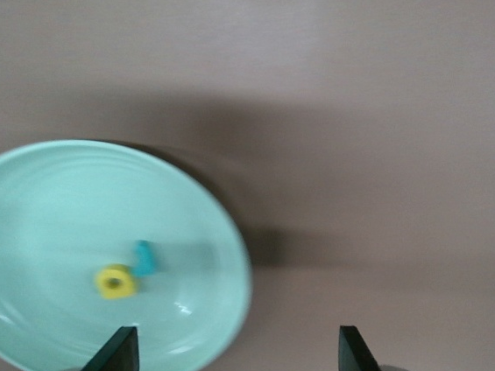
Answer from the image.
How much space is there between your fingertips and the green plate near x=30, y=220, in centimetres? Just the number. 16.7
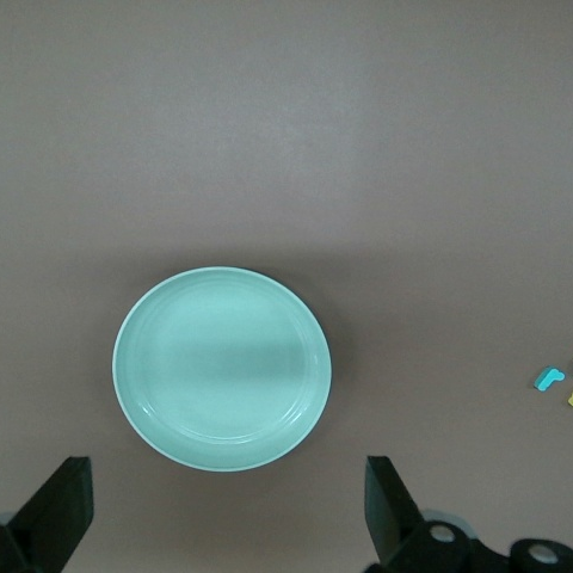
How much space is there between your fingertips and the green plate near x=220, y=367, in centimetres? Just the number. 27.6
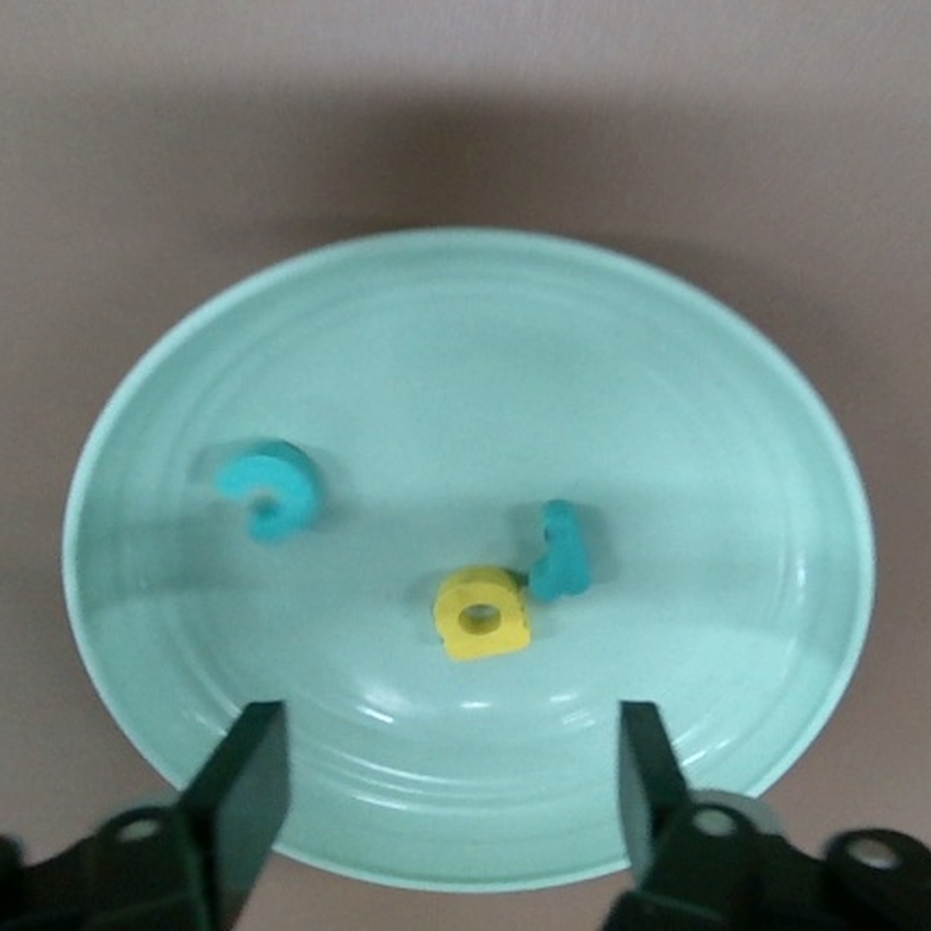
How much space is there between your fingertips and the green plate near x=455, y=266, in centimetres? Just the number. 9.8
